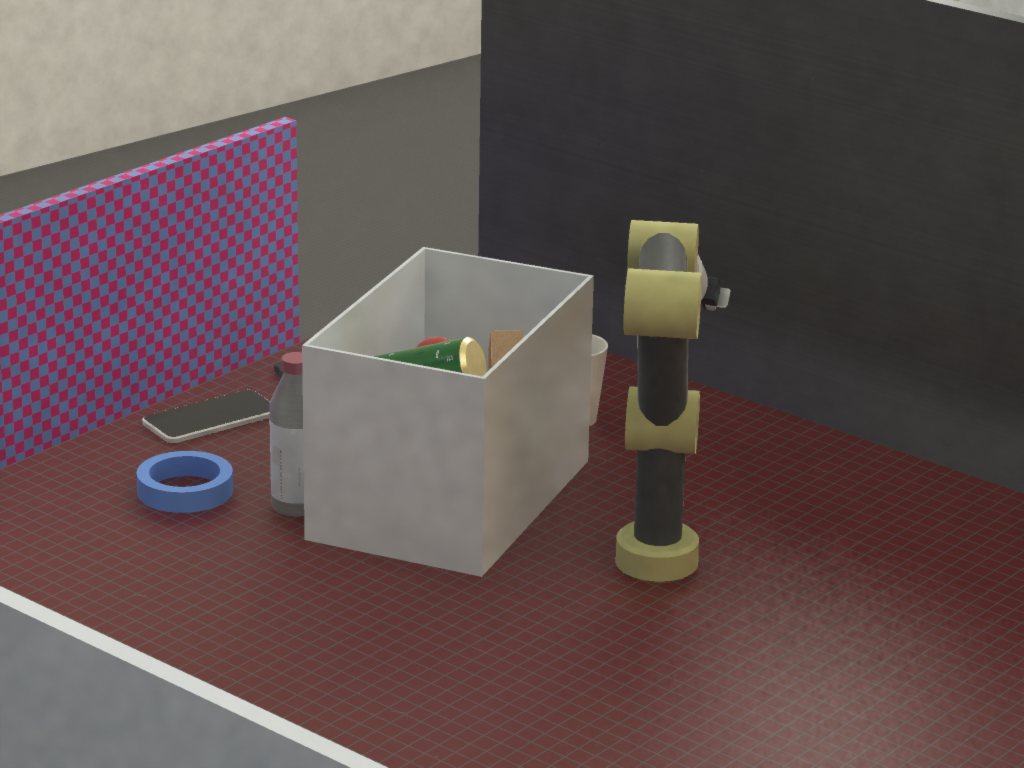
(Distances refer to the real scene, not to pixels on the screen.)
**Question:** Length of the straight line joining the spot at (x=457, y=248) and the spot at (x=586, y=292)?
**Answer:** 3.01 metres

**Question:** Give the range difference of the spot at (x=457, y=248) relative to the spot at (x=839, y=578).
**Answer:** 3.14 metres

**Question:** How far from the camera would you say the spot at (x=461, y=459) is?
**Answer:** 2.98 metres

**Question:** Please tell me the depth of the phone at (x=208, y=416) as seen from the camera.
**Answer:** 3.35 metres

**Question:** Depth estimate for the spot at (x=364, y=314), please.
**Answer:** 3.13 metres

